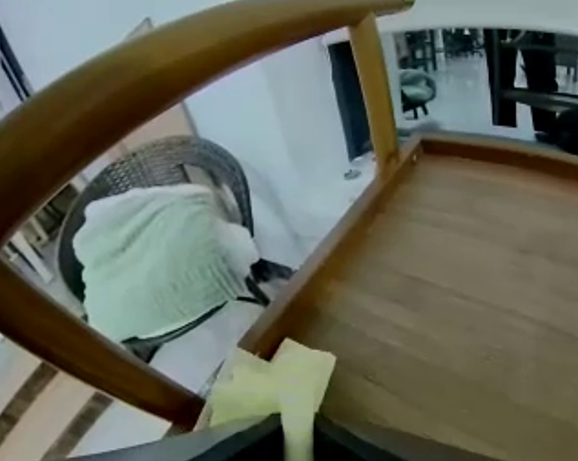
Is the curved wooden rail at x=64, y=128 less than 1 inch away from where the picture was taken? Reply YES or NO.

NO.

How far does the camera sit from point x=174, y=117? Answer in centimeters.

Roughly 83 centimeters from the viewpoint.

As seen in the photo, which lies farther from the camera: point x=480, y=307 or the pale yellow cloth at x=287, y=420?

That's point x=480, y=307.

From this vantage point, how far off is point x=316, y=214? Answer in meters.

About 0.73 meters from the camera.

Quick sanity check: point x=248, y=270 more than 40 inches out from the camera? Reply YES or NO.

NO.

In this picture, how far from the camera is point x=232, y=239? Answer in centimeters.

It's 56 centimeters away.

